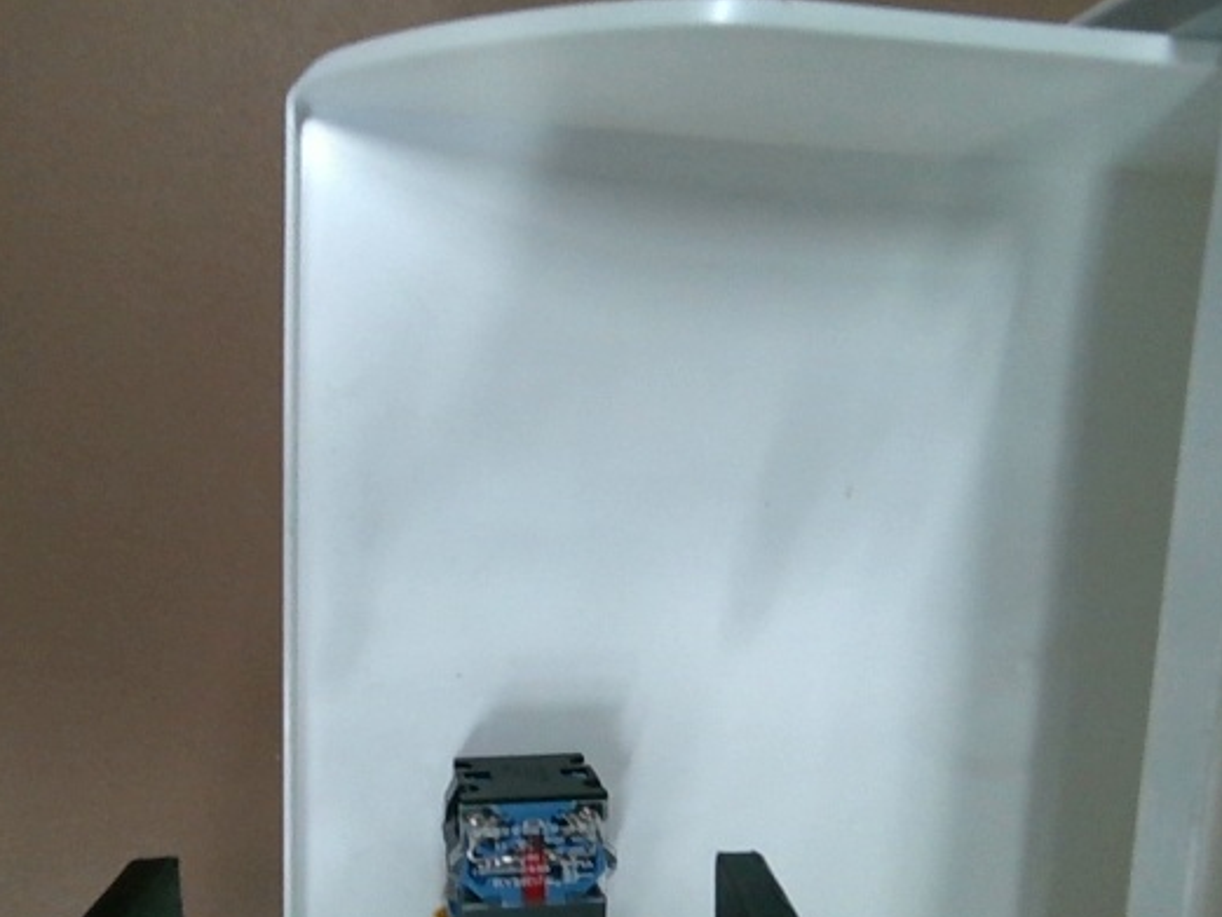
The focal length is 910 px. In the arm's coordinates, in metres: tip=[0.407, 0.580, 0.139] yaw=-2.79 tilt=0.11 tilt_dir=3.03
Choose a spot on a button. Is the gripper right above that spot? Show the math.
Button: at (528, 880)
Spot straight below the gripper: (436, 749)
Error right in the image: about 0.019 m
Error up in the image: about -0.018 m
Image right, in the arm's axes = (cos(yaw), sin(yaw)) = (cos(-2.79), sin(-2.79)) = (-0.939, -0.344)
Image up, in the arm's axes = (-sin(yaw), cos(yaw)) = (0.344, -0.939)
Move = error right * image right + error up * image up = 0.019 * (-0.939, -0.344) + (-0.018) * (0.344, -0.939) = (-0.024, 0.010) m
Goal = tip + move = (0.407, 0.580) + (-0.024, 0.010) = (0.383, 0.590) m
Distance to move = sqrt((-0.024)^2 + 0.010^2) = 0.026 m
Lined up (within 0.02 m)? 0.026 >= 0.02, so no
